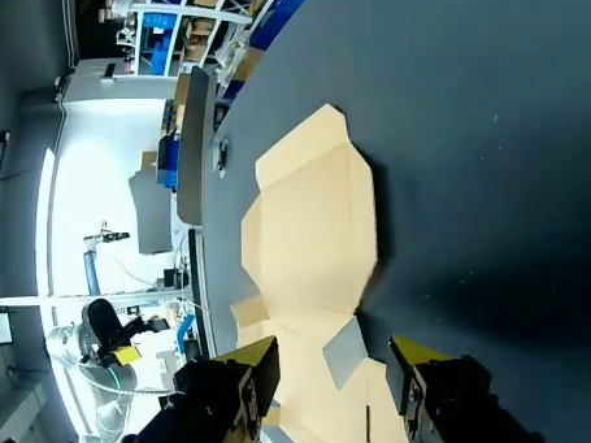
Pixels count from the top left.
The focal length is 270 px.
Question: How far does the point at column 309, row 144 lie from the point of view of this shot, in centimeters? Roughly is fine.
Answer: Approximately 26 cm.

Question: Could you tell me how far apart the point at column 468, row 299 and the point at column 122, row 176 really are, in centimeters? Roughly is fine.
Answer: About 367 cm, straight-line.

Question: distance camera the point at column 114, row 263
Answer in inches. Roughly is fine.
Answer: Its depth is about 107 in.

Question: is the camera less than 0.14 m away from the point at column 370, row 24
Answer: nope

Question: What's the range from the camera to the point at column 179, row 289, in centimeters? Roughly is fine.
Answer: Around 138 cm.

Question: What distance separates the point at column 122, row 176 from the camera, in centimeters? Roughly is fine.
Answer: Its depth is about 292 cm.

